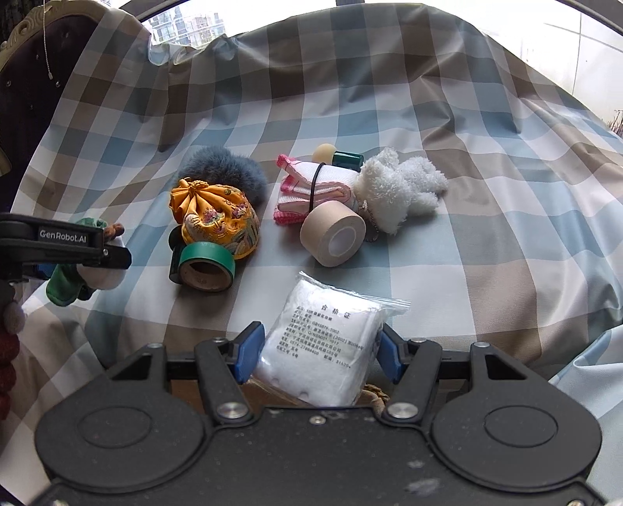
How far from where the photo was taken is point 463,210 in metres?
0.262

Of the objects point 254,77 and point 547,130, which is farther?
point 254,77

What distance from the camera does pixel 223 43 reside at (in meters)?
0.456

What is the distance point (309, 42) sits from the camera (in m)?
0.431

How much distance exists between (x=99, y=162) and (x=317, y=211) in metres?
0.542

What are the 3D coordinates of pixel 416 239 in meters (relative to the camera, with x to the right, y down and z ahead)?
(0.086, -0.015, 0.247)

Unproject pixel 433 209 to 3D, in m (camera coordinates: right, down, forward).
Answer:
(0.109, -0.045, 0.259)

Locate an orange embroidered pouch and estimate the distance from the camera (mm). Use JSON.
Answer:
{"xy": [213, 217], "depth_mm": 227}

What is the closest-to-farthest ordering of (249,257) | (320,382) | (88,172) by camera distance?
(320,382)
(249,257)
(88,172)

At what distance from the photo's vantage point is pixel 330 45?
1.402ft

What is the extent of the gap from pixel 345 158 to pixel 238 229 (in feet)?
0.476

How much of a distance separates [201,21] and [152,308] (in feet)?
10.606

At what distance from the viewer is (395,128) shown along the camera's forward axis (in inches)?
15.37

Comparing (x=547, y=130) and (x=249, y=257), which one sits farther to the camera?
(x=547, y=130)

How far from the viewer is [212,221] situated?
0.738 ft

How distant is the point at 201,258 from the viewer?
20.8cm

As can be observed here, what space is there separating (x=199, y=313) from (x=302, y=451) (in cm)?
20.6

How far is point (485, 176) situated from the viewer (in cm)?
29.4

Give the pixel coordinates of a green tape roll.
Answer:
(206, 265)
